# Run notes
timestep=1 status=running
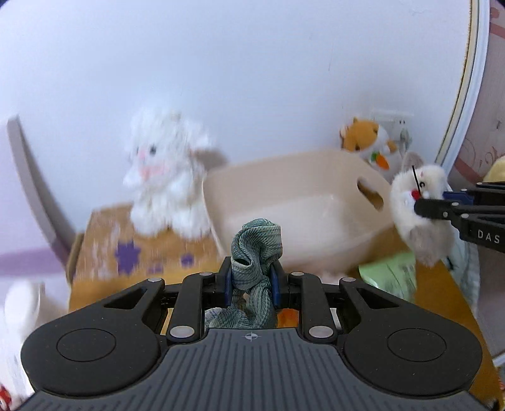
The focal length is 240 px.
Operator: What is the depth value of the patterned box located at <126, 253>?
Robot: Approximately 39.6cm
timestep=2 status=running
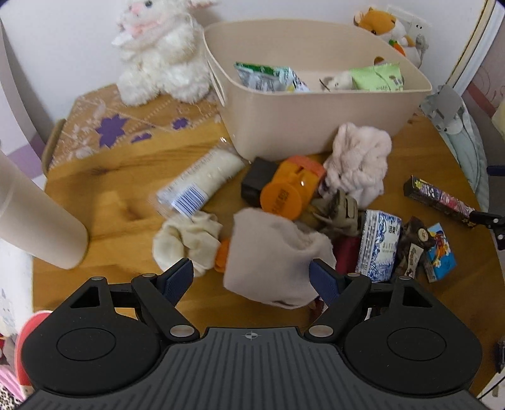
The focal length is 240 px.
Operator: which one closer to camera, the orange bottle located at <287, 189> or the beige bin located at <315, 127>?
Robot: The orange bottle
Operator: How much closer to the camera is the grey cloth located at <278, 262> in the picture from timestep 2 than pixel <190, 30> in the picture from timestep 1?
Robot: 14.1cm
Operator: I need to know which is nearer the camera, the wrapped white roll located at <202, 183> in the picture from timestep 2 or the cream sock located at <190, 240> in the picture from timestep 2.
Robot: The cream sock
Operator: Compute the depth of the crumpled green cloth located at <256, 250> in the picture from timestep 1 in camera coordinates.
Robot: Approximately 12.0cm
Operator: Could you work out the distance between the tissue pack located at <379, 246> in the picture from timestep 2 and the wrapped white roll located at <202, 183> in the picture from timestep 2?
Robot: Approximately 18.2cm
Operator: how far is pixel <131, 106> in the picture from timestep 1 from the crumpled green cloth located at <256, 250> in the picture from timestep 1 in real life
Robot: Approximately 38.2cm
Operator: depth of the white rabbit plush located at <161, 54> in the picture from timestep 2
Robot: Approximately 26.2cm
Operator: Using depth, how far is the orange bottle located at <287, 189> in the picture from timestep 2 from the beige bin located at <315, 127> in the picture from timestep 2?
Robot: Approximately 8.6cm
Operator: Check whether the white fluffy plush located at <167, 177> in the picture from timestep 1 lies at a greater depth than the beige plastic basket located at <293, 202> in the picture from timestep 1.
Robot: No
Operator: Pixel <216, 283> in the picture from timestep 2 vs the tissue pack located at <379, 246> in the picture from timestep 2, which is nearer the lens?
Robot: The tissue pack located at <379, 246> in the picture from timestep 2
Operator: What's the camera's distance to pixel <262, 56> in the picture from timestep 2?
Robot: Approximately 32.5cm
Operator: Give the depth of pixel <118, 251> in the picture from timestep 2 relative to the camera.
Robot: Approximately 23.0cm
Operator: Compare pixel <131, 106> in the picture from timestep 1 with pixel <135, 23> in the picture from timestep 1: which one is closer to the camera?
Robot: Pixel <135, 23> in the picture from timestep 1
